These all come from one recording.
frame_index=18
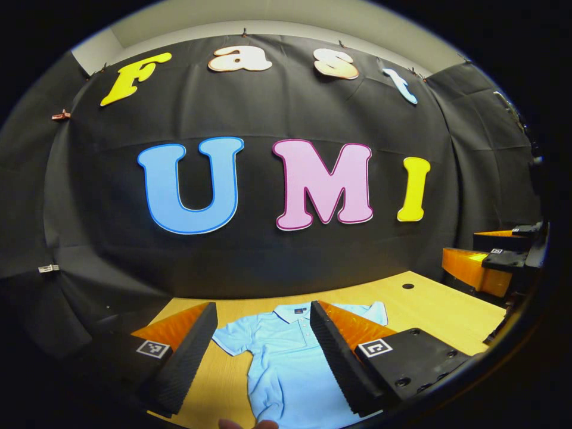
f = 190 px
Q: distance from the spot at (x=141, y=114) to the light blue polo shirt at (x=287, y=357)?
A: 909 millimeters.
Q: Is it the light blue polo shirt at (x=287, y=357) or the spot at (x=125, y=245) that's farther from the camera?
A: The spot at (x=125, y=245).
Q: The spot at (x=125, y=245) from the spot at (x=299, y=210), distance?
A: 596 millimeters.
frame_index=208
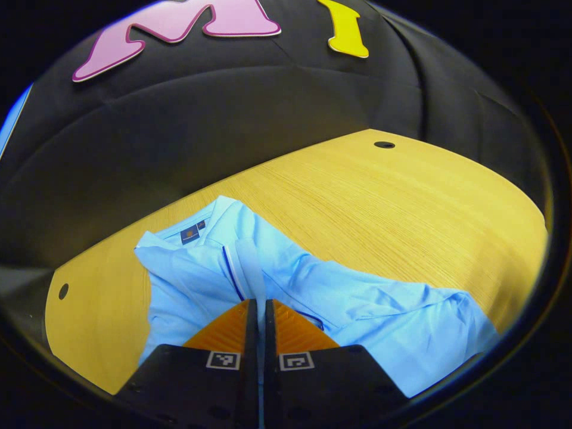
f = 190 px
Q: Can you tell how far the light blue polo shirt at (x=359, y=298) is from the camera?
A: 131 millimeters.
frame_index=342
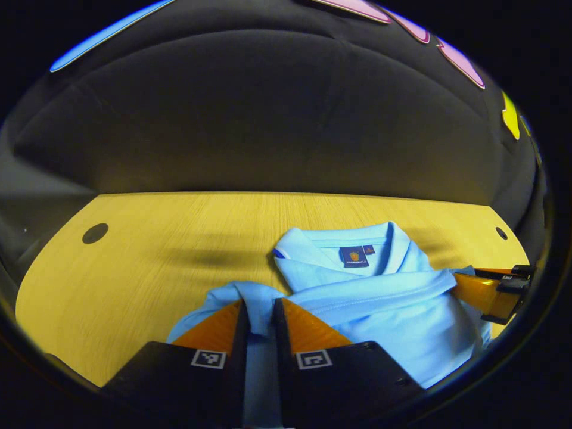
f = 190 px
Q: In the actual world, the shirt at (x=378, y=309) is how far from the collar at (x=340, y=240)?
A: 99 millimeters.
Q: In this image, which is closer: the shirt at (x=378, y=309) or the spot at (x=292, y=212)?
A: The shirt at (x=378, y=309).
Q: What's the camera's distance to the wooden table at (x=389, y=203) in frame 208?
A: 210 millimeters.
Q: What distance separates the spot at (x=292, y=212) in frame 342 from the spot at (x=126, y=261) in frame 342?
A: 222 millimeters.
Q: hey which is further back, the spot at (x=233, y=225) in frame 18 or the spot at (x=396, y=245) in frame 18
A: The spot at (x=396, y=245) in frame 18.
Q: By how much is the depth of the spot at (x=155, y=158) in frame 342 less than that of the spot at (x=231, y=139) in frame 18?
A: 280 millimeters.
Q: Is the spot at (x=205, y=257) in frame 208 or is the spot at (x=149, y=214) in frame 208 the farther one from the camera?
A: The spot at (x=149, y=214) in frame 208.
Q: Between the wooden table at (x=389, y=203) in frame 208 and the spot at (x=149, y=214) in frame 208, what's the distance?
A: 404 millimeters.
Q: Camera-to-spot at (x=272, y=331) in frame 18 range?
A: 456 millimeters.
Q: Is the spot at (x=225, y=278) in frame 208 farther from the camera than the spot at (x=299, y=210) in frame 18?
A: No.
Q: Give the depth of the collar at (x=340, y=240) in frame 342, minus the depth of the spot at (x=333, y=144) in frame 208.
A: -184 millimeters.
